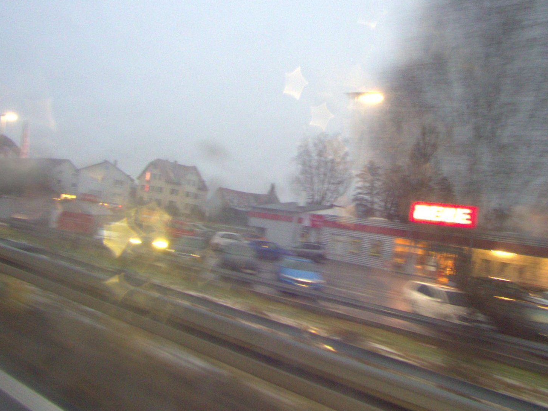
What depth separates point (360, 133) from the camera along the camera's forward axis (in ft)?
18.9

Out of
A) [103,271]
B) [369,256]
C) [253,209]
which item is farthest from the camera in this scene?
[253,209]

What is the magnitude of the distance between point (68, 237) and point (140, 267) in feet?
23.7

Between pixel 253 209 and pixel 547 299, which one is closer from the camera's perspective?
pixel 547 299

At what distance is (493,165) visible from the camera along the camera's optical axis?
472 centimetres

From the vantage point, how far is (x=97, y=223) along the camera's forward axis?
25.9m

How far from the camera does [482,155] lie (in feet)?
13.2

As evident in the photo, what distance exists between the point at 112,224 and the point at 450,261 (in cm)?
2377

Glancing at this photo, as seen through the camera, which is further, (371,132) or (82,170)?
(82,170)

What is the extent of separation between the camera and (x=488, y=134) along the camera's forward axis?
413cm

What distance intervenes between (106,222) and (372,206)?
2660 cm

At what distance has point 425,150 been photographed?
4.68m

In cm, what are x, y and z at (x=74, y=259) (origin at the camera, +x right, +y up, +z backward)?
(-952, -250, -1879)

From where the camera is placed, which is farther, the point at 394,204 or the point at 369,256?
the point at 369,256

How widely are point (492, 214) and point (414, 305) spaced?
11417mm

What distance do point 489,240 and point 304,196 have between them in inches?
1835

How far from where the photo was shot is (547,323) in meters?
4.45

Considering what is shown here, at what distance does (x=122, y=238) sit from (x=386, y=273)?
24217 mm

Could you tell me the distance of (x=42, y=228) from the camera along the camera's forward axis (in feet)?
82.1

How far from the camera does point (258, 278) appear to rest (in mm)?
15628

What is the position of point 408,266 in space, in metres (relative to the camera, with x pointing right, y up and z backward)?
(1.87, -0.81, -5.04)

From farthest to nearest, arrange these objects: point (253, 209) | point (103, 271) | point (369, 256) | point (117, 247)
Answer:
1. point (253, 209)
2. point (369, 256)
3. point (117, 247)
4. point (103, 271)

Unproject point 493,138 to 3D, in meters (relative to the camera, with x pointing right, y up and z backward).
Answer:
(2.43, 0.72, -3.99)
